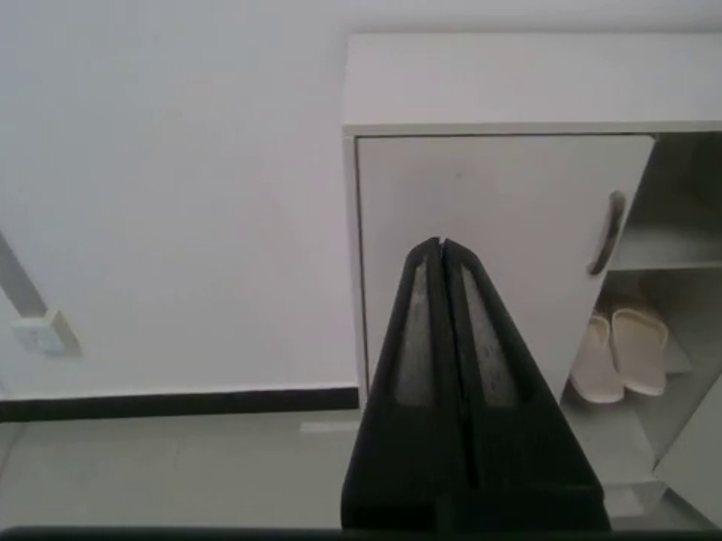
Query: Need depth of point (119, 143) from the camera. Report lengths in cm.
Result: 66 cm
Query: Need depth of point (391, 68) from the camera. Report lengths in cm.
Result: 45 cm
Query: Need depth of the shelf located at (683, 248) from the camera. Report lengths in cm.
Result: 55 cm
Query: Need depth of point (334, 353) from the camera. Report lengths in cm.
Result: 91 cm
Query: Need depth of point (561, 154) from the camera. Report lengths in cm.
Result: 37 cm
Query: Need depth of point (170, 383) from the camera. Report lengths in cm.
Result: 95 cm
